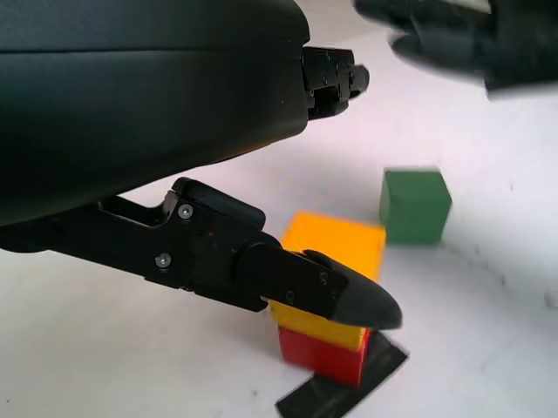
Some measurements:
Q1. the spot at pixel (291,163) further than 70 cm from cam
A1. no

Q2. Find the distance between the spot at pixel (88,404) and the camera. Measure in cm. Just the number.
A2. 20.6

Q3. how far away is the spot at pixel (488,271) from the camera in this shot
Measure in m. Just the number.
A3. 0.258

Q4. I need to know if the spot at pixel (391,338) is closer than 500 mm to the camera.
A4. yes

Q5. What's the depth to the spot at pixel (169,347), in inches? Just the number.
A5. 9.1

